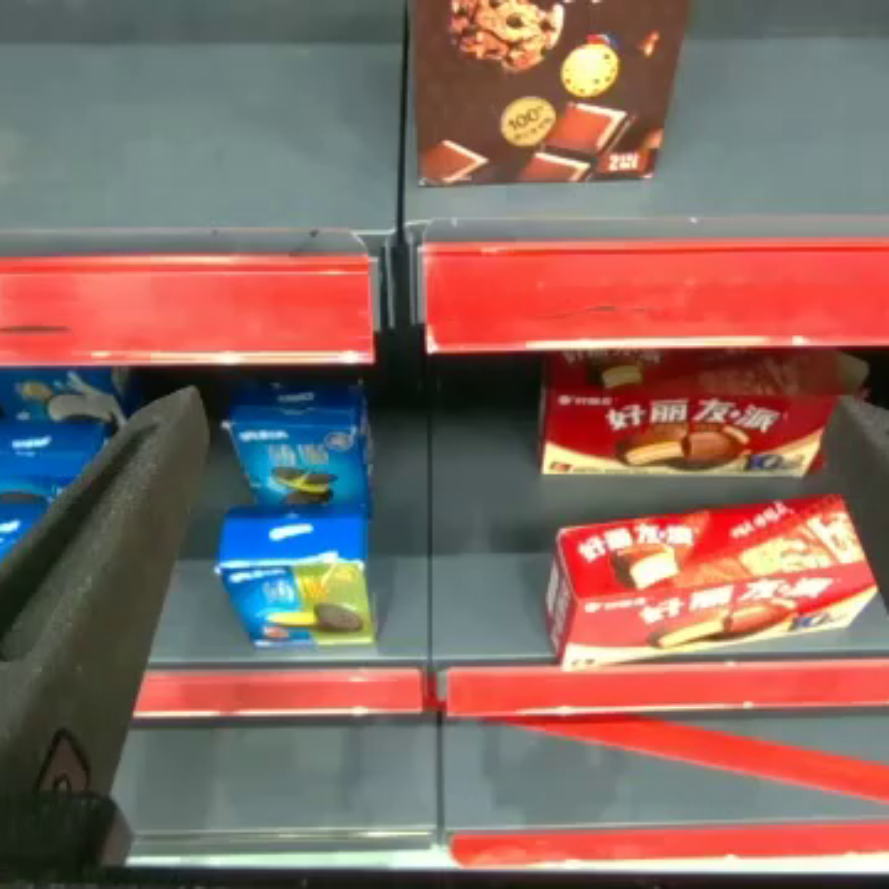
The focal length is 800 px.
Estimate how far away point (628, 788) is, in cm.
89.6
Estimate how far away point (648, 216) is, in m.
0.311
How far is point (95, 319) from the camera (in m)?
0.312
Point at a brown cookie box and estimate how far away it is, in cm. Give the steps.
Pixel: (546, 90)
Edge pixels: (413, 93), (672, 93)
Span in the image = 672 − 413 = 259 px
Real span ≈ 9.7 cm
Distance = focal length × real span ÷ span in the image = 800 × 9.7 ÷ 259 = 30.0 cm
